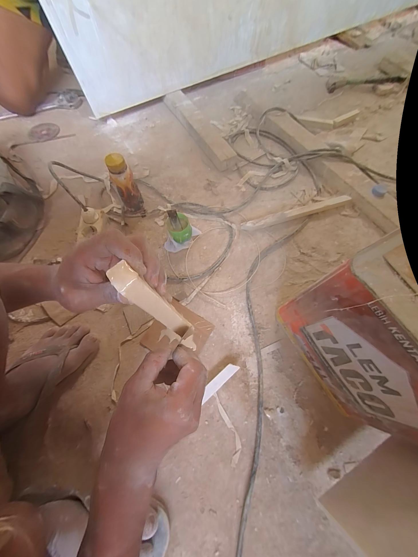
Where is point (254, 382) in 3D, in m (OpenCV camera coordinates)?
(0.090, 0.206, 0.399)

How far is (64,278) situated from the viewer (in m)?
0.193

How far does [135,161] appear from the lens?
626 millimetres

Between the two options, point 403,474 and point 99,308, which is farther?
point 99,308

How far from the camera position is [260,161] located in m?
0.624

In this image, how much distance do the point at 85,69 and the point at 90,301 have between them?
2.469 feet

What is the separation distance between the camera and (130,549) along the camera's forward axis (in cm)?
17.2

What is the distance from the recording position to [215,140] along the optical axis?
59.0 centimetres

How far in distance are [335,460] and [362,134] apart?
2.937 feet

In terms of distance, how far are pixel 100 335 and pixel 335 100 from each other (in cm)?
110.1

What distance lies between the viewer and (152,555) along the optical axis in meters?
0.295

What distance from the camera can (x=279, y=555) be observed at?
0.311 metres

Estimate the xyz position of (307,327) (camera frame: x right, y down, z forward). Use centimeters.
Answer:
(16.5, 8.2, 33.8)

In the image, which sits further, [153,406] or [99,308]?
[99,308]

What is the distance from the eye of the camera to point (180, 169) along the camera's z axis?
61.2cm

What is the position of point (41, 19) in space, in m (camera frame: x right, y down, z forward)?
(-0.504, -0.779, 0.606)

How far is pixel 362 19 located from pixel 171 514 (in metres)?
1.748

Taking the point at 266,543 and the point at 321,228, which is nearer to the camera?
the point at 266,543

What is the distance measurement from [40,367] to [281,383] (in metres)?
0.452

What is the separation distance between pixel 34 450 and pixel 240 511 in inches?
14.62

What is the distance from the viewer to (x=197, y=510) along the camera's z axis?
330 mm

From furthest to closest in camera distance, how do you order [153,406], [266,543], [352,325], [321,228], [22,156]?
[22,156]
[321,228]
[266,543]
[352,325]
[153,406]

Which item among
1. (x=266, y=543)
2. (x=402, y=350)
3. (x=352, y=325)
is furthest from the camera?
(x=266, y=543)
